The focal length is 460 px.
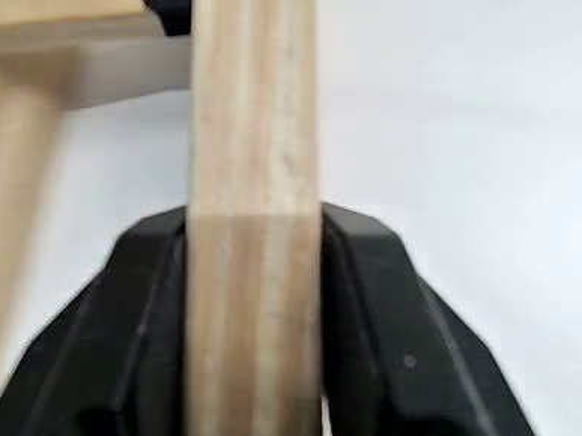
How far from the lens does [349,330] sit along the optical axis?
0.206ft

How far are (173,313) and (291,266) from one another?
0.064 feet

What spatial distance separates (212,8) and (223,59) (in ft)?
0.037

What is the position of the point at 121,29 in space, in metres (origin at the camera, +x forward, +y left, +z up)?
(0.099, 0.039, 0.043)

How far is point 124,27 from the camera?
9.9 cm

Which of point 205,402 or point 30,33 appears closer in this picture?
point 205,402

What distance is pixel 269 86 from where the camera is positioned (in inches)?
3.16

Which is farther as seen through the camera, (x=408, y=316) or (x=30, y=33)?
(x=30, y=33)

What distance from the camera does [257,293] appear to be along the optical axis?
0.071 m

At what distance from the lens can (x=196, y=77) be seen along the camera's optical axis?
3.21 inches

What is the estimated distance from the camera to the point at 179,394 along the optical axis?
0.070m

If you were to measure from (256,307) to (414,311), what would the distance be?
0.076 feet

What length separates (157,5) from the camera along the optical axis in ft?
0.317

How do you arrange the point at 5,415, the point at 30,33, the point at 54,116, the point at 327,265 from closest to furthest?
the point at 5,415, the point at 327,265, the point at 30,33, the point at 54,116

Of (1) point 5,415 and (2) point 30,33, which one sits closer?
(1) point 5,415

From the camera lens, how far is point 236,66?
8.1 centimetres

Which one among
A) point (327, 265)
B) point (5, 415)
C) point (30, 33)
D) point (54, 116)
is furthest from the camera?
point (54, 116)

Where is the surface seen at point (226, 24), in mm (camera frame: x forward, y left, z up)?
(83, 12, 36)

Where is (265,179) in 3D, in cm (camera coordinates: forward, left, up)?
(7.6, 0.4, 0.6)

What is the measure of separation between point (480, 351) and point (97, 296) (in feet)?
0.167

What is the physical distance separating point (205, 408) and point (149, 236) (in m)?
0.027

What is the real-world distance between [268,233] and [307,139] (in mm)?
18

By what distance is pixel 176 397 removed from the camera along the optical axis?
69 millimetres
